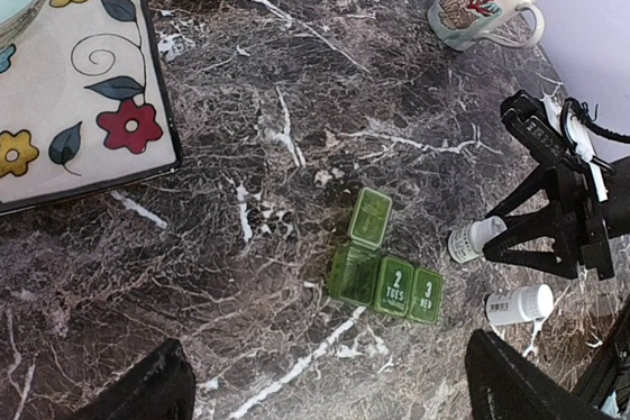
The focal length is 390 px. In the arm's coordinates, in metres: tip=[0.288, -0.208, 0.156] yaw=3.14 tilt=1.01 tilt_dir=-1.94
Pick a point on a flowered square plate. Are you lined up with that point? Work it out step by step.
Flowered square plate: pixel (74, 119)
Spot straight below the gripper: (212, 348)
Gap right in the image ~ -0.108 m
Gap up in the image ~ 0.125 m
Image right, in the arm's axes = (cos(yaw), sin(yaw)) = (cos(3.14), sin(3.14)) = (-1.000, 0.002)
Image up, in the arm's axes = (-sin(yaw), cos(yaw)) = (-0.002, -1.000)
Move = gap right * image right + gap up * image up = -0.108 * (-1.000, 0.002) + 0.125 * (-0.002, -1.000) = (0.108, -0.125) m
Goal = tip + move = (0.288, -0.208) + (0.108, -0.125) = (0.396, -0.333) m
Distance to move = sqrt(0.108**2 + (-0.125)**2) = 0.165 m
Lined up (within 0.02 m)? 0.165 >= 0.02, so no
